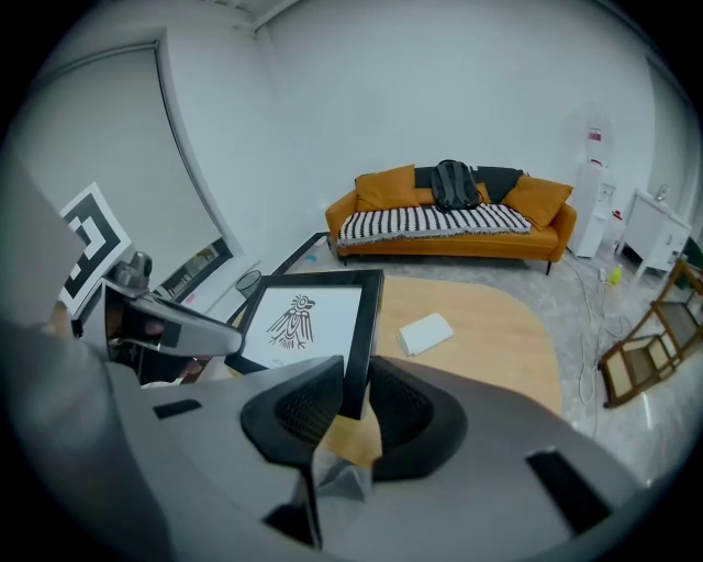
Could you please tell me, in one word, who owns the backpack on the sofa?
Unknown
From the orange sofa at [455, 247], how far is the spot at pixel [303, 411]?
110.9 cm.
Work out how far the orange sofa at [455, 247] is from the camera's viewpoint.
92.8 cm.
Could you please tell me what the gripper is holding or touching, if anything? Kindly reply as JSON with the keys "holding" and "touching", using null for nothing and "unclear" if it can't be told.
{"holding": null, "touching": "unclear"}
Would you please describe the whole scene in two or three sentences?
This is a wide-angle view of a white-walled room with an orange sofa against the far wall, with a striped throw, cushions and a dark backpack on it. In front is a light wooden table with a black-framed bird drawing and a small white item on it. A water dispenser, a white cabinet and a wooden-framed piece of furniture are on the right, and black gripper jaws are in the foreground.
